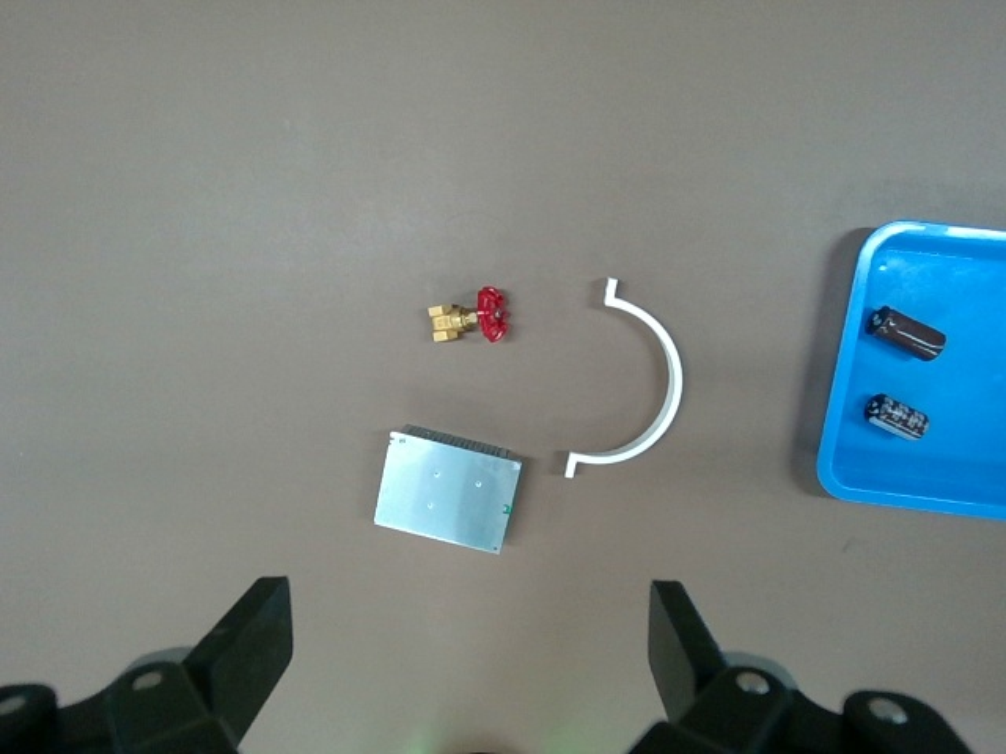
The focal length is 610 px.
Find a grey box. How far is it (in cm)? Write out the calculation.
Position in the image: (448, 487)
Edge pixels: (384, 472), (513, 504)
Size in pixels = sqrt((513 - 384)**2 + (504 - 472)**2) = 133 px
True size ~ 13.1 cm
Depth = focal length * true size / size in pixels = 610 * 13.1 / 133 = 60.1 cm
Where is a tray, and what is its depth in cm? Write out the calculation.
Position in the image: (940, 274)
Edge pixels: (909, 507), (941, 224)
Size in pixels = sqrt((941 - 909)**2 + (507 - 224)**2) = 285 px
True size ~ 26.4 cm
Depth = focal length * true size / size in pixels = 610 * 26.4 / 285 = 56.5 cm
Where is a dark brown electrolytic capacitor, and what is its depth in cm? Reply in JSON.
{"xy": [888, 325], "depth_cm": 55.0}
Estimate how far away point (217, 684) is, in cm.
11.5
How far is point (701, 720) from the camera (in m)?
0.09
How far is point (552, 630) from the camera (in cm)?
65.4
